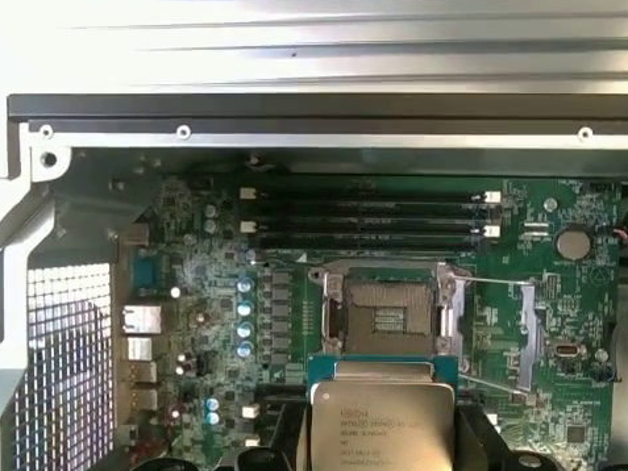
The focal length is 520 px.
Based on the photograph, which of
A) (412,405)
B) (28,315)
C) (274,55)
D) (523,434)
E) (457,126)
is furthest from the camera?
(274,55)

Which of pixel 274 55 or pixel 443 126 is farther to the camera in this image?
pixel 274 55

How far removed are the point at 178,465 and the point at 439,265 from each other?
248 millimetres

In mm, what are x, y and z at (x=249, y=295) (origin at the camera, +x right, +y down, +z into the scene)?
(-41, 39, 337)

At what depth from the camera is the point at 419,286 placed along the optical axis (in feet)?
1.066

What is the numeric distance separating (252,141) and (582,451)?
0.290m

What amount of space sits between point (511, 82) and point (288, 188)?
0.523 feet

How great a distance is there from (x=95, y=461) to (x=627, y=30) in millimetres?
412

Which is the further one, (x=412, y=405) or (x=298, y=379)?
(x=298, y=379)

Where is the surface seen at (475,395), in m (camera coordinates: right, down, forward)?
(0.103, 0.102, 0.319)

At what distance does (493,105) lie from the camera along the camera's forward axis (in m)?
0.177

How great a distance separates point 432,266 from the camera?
1.066ft

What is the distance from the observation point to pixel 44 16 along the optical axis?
37.5cm

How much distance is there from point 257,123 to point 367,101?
0.128ft

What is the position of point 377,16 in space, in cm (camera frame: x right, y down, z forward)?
(4.2, -14.3, 34.8)

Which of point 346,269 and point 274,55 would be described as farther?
point 274,55

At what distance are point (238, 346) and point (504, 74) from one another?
24.6 cm

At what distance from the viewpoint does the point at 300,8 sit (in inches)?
13.95

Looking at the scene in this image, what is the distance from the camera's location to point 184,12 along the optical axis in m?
0.364

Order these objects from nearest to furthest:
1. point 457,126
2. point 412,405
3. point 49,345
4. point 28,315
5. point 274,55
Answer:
point 412,405 → point 457,126 → point 28,315 → point 49,345 → point 274,55

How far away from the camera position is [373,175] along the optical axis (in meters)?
0.331

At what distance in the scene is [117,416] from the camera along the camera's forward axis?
310 millimetres

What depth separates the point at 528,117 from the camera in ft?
0.579
